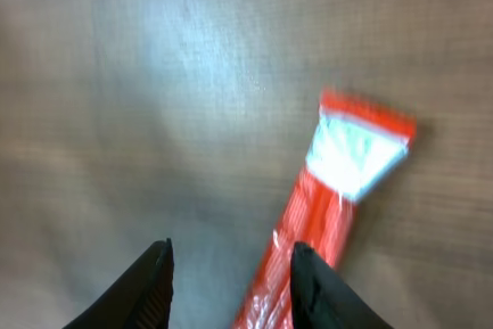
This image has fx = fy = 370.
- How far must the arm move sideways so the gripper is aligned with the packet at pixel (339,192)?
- 1.6 inches right
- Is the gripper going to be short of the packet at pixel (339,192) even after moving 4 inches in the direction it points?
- no
